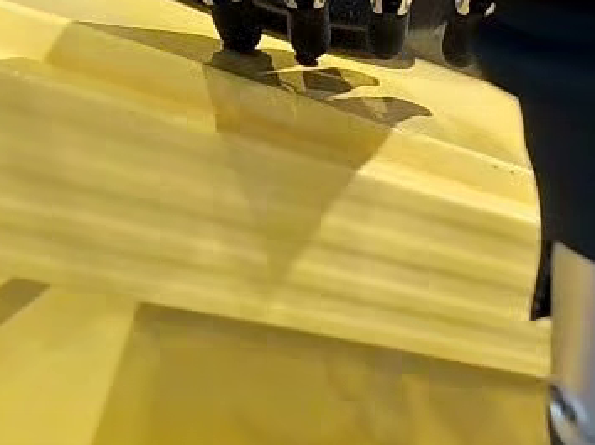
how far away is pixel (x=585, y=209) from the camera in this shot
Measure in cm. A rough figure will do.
6
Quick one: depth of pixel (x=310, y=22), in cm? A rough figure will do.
18
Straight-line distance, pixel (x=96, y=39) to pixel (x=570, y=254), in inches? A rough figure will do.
4
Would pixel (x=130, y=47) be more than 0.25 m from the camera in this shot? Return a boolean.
false
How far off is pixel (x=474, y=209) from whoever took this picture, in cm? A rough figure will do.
12
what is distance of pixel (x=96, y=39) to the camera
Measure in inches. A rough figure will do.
4
